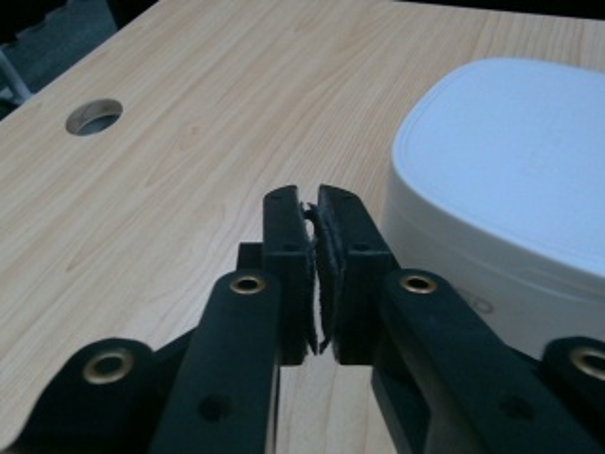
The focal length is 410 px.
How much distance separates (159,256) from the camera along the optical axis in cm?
24.6

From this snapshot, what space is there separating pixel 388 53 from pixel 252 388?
35.6 centimetres

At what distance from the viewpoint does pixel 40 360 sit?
211 millimetres

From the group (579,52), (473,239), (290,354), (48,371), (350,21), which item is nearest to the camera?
(290,354)

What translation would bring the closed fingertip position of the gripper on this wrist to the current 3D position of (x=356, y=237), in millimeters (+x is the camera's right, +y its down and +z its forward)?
(8, 0, -24)

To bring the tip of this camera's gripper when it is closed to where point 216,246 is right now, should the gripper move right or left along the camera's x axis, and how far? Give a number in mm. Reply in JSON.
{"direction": "left", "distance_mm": 56}

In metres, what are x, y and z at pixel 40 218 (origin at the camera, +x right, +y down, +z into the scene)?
(-0.182, -0.006, 0.274)

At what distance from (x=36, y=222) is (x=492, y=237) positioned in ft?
0.937

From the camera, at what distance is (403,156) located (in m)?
0.119

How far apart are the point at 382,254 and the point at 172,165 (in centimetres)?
24.5

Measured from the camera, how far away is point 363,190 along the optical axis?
0.867 ft

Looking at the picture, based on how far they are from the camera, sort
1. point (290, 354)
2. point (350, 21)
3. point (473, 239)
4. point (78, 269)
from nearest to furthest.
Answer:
1. point (290, 354)
2. point (473, 239)
3. point (78, 269)
4. point (350, 21)

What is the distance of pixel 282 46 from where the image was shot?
0.379m

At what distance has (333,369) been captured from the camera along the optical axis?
0.198 metres

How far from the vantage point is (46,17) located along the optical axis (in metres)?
1.839

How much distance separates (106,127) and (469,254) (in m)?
0.318

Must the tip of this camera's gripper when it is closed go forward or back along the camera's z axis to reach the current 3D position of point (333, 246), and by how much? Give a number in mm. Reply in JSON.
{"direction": "back", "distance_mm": 20}

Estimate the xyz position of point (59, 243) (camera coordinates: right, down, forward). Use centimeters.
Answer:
(-16.0, 1.1, 25.9)

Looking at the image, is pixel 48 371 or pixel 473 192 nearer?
pixel 473 192

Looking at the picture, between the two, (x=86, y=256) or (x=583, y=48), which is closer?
(x=86, y=256)

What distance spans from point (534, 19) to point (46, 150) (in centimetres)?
42.8

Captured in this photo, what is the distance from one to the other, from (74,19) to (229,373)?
2.277m

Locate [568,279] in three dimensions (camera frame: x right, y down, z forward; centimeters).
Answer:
(6.1, 1.2, 9.7)

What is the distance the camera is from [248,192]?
27.2 cm

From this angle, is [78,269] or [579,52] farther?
[579,52]

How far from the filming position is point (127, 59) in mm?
391

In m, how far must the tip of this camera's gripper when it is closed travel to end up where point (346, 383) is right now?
0.110
